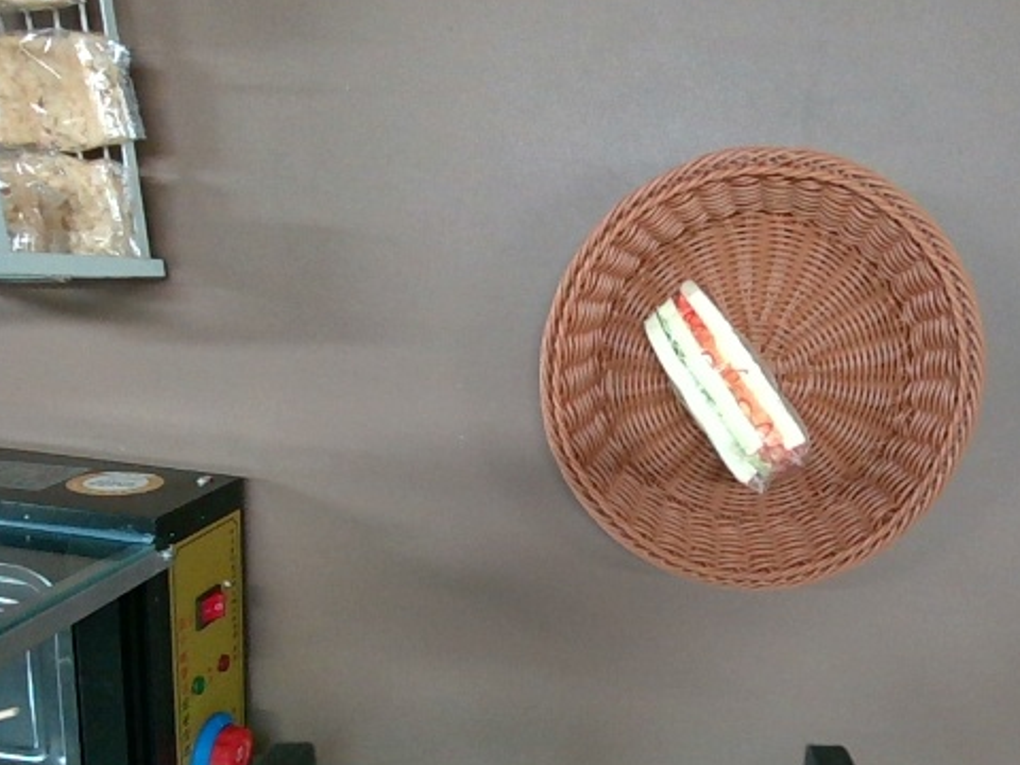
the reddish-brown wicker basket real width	11.4 inches.
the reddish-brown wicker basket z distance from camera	22.2 inches.
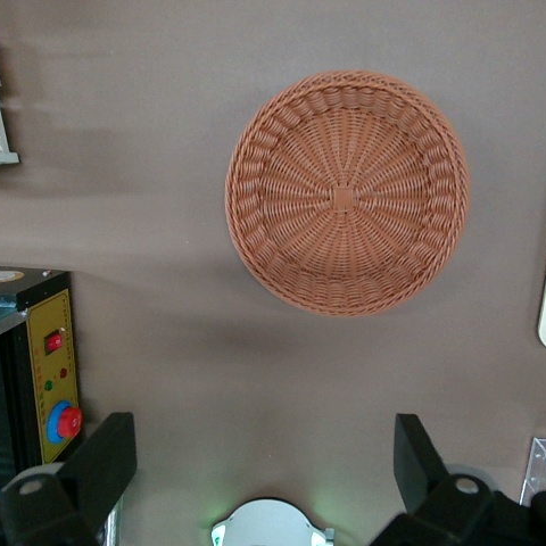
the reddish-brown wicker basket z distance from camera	22.3 inches.
